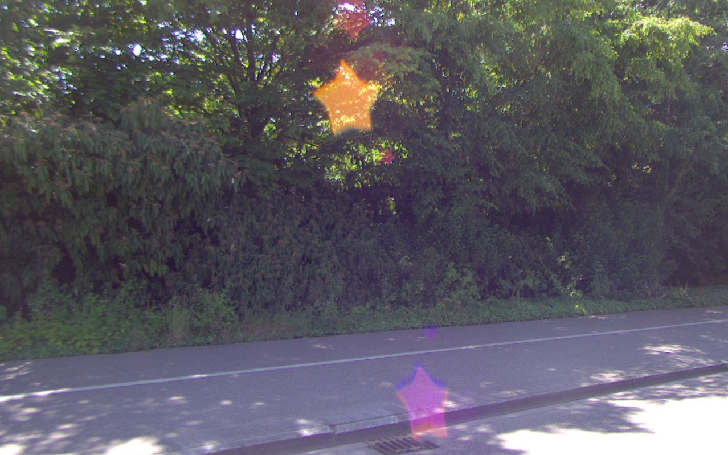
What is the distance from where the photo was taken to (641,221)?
1451cm

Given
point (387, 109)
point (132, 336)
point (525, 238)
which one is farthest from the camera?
point (525, 238)

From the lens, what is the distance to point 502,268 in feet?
43.6

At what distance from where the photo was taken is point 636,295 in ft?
44.4

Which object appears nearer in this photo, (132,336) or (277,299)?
(132,336)

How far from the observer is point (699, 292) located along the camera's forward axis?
1451 cm

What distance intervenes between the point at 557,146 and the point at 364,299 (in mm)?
5539

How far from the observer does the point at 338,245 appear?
1193 cm

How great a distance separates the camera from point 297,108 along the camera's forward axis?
1156 centimetres

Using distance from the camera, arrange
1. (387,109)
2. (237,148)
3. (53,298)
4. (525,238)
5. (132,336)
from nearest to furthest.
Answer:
(132,336), (53,298), (387,109), (237,148), (525,238)

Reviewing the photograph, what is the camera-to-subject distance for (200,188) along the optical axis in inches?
368

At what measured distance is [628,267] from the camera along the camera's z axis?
45.3 ft

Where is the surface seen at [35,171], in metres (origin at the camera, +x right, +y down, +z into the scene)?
(-4.89, -0.79, 8.81)

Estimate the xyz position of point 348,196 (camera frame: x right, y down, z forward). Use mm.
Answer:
(-388, -777, 14869)

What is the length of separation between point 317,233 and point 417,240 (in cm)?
217

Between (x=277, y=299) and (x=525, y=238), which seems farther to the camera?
(x=525, y=238)

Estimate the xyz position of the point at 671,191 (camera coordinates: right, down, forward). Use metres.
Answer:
(9.31, -1.05, 16.34)

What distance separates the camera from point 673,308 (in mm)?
12583

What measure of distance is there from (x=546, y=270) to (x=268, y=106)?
7.55 metres

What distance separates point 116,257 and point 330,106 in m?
4.88

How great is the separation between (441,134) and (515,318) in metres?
3.86

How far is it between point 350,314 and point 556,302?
5.08 meters

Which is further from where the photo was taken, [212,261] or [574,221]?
[574,221]
